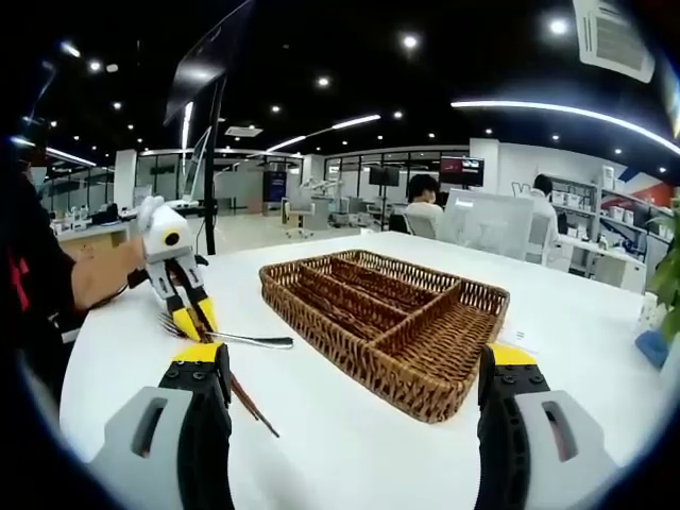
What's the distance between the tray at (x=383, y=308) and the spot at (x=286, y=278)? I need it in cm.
That's roughly 20.8 centimetres.
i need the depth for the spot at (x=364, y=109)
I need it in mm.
About 4013 millimetres from the camera.
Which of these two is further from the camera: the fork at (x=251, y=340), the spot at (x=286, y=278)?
I think the spot at (x=286, y=278).
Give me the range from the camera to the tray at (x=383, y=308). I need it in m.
Around 0.277 metres.
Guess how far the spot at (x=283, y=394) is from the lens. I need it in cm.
About 17.2 centimetres from the camera.
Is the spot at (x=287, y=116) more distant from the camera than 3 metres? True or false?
True.
